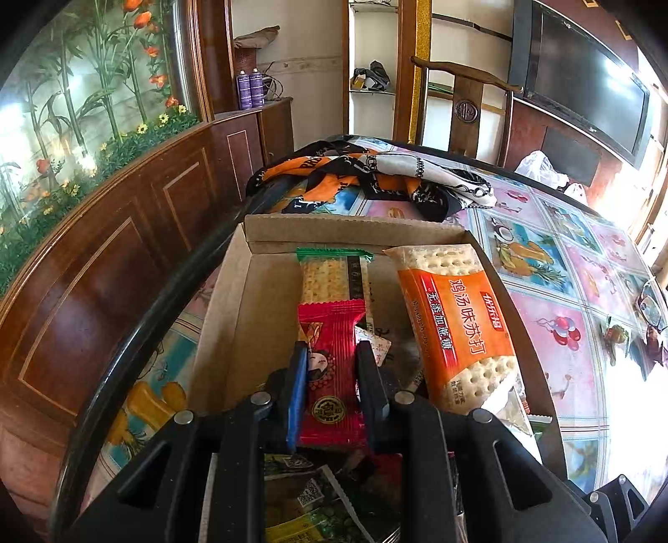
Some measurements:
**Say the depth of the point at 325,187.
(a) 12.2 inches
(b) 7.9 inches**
(a)

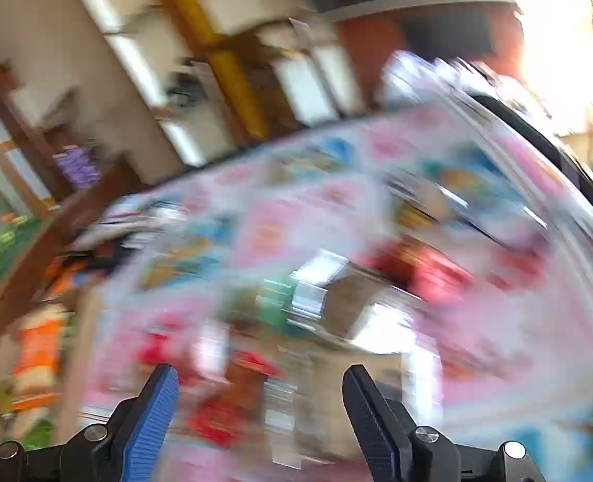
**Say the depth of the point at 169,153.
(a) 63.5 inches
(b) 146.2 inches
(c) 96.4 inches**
(a)

